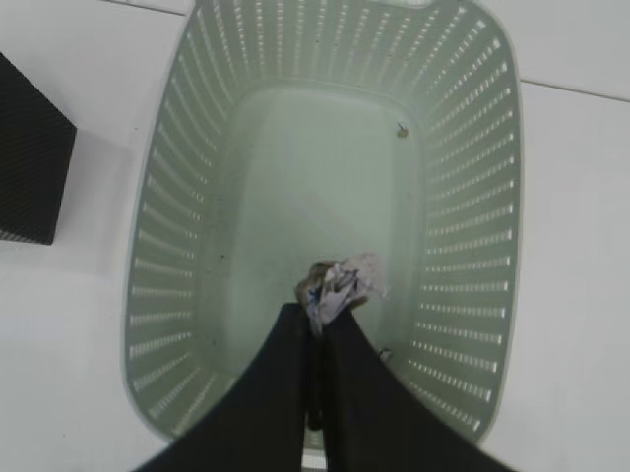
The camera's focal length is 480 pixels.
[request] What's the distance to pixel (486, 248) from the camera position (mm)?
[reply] around 235 mm
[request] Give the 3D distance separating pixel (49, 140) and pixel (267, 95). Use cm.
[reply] around 12.3 cm
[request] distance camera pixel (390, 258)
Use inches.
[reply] around 11.4 in
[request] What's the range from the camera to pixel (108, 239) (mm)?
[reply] around 273 mm
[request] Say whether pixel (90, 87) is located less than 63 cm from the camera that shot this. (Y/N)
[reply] Y
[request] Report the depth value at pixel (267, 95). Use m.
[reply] around 0.301 m
